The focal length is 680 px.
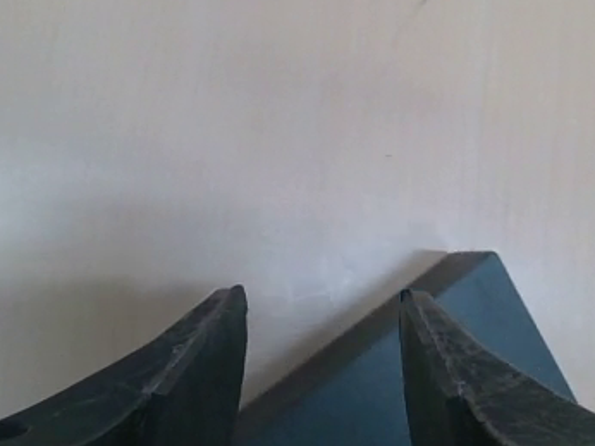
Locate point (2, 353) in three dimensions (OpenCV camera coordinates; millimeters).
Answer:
(-74, 33, 175)

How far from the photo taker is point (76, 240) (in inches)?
7.16

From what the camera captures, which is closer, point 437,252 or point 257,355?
point 257,355

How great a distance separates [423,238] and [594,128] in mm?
84

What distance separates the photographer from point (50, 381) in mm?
178

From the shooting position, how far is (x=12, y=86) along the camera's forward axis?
7.05 inches

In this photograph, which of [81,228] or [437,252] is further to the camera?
[437,252]

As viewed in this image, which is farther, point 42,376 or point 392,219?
point 392,219

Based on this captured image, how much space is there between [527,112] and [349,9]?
2.88 inches

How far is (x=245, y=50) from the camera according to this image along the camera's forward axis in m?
0.200

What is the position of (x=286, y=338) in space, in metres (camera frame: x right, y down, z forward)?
(-0.003, 0.034, 0.199)

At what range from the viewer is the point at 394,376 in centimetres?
17.0

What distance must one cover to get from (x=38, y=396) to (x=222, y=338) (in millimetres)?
79

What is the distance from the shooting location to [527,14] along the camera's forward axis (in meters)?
0.235

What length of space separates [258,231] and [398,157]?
2.04 inches

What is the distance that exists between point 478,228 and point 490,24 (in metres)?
0.071

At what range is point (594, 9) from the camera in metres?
0.245

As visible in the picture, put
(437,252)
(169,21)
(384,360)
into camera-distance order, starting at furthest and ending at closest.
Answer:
1. (437,252)
2. (169,21)
3. (384,360)

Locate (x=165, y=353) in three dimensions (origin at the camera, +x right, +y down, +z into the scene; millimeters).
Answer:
(-20, 20, 104)

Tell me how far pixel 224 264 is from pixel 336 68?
2.75 inches

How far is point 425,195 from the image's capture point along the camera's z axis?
21.7cm

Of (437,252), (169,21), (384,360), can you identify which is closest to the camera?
(384,360)

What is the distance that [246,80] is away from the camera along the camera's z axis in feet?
0.655
